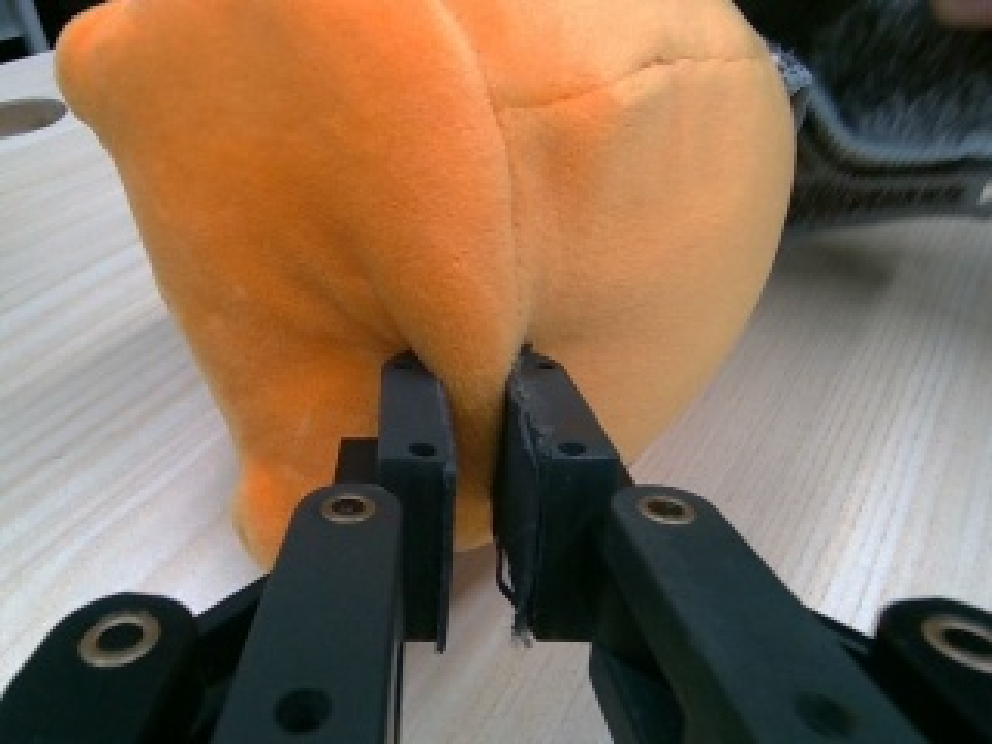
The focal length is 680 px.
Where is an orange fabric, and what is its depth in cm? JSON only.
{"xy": [435, 187], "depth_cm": 9.6}
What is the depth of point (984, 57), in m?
0.159
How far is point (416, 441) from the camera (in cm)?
7.8
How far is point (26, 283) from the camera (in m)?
0.218
